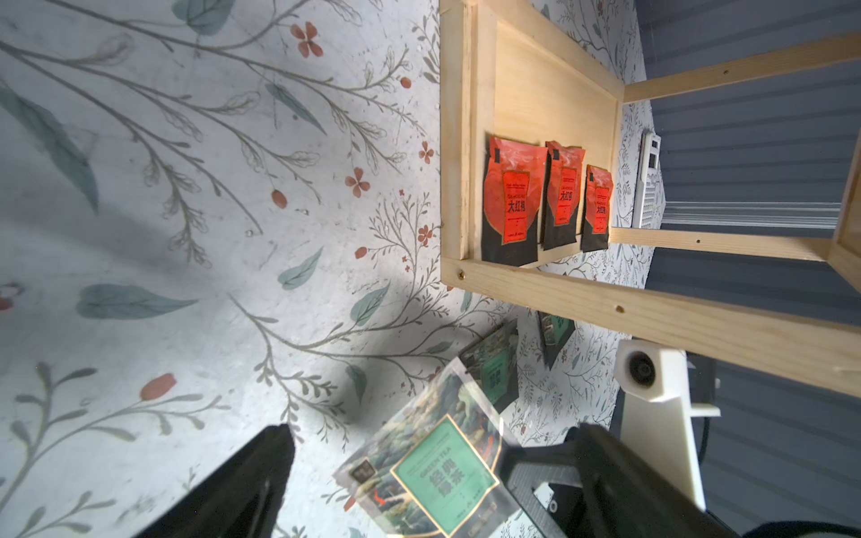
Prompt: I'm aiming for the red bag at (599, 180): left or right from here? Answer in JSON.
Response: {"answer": "right"}

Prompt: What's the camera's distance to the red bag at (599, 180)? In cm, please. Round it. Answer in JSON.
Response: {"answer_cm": 35}

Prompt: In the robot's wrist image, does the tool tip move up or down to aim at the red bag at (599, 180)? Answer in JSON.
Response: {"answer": "up"}

